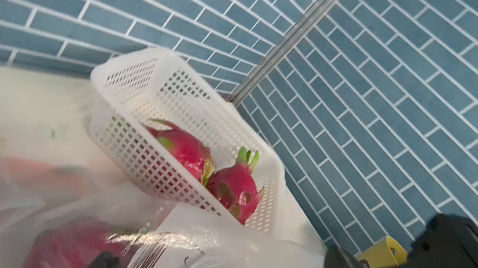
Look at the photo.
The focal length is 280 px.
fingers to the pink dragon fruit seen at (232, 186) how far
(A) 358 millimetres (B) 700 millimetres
(A)
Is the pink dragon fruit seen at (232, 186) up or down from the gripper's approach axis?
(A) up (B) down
(B)
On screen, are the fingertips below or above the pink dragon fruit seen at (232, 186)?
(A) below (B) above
(A)
